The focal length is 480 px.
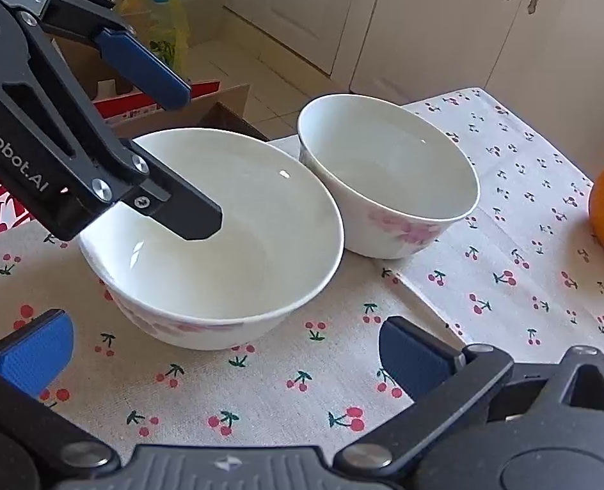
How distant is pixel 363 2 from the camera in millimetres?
1179

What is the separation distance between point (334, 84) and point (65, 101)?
1.353 metres

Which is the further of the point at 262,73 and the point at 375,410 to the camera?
the point at 262,73

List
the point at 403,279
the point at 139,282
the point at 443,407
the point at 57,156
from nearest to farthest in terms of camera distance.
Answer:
the point at 443,407 < the point at 57,156 < the point at 139,282 < the point at 403,279

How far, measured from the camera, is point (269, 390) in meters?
0.205

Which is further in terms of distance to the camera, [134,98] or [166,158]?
[134,98]

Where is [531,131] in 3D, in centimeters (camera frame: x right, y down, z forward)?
(24.4, -11.2, 44.8)

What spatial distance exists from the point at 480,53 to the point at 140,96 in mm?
785

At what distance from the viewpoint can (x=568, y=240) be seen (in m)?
0.345

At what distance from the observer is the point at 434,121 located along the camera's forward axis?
0.406 meters

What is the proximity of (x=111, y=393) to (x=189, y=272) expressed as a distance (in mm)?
72

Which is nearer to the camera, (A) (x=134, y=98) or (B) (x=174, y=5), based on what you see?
(A) (x=134, y=98)

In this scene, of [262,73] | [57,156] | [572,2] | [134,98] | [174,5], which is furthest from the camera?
[262,73]

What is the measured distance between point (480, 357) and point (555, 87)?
1030 millimetres

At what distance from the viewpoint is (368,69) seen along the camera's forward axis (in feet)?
4.170

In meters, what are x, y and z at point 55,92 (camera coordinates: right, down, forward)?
(-0.071, -0.044, 0.120)

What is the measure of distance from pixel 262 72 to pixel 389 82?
488mm

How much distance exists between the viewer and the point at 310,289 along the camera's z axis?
0.602ft

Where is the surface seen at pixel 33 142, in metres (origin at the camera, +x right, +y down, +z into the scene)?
(-0.064, -0.024, 0.099)

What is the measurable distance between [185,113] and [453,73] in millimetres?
718

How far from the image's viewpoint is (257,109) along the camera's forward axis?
137.6 cm

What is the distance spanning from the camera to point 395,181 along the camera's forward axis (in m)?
0.301

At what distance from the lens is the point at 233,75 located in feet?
4.821
